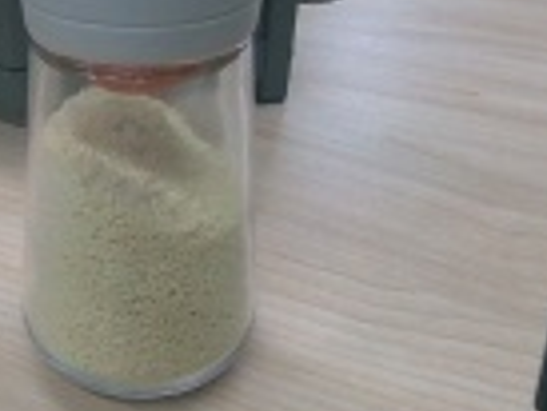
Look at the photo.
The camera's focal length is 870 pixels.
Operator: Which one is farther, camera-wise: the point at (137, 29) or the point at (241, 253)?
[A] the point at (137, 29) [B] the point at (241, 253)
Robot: [B] the point at (241, 253)
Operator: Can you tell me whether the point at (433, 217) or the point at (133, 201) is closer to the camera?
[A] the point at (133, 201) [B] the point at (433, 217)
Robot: [A] the point at (133, 201)
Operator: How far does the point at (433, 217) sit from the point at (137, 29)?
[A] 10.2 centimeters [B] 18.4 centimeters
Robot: [B] 18.4 centimeters
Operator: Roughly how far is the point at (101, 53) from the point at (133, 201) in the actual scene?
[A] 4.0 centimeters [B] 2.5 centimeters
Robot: [A] 4.0 centimeters
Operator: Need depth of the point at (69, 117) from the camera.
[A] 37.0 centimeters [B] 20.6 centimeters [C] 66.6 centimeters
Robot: [B] 20.6 centimeters
